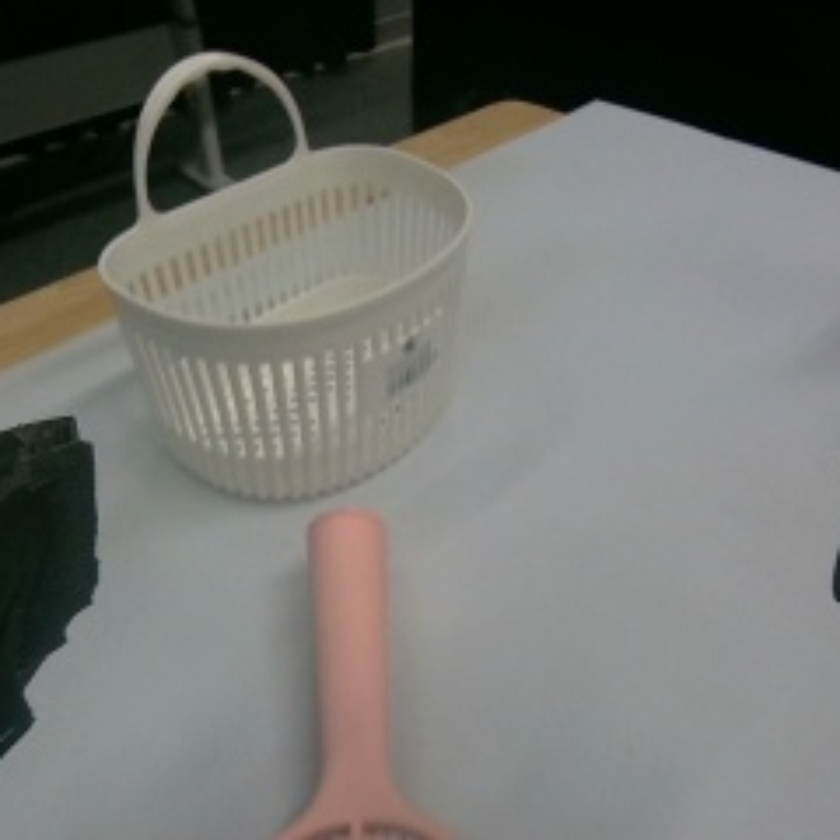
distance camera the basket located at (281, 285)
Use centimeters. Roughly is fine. 39
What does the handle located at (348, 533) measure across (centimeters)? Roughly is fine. 2
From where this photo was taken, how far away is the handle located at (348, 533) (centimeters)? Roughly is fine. 28
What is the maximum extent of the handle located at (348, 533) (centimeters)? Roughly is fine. 10
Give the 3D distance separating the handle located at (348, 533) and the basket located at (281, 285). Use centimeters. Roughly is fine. 16
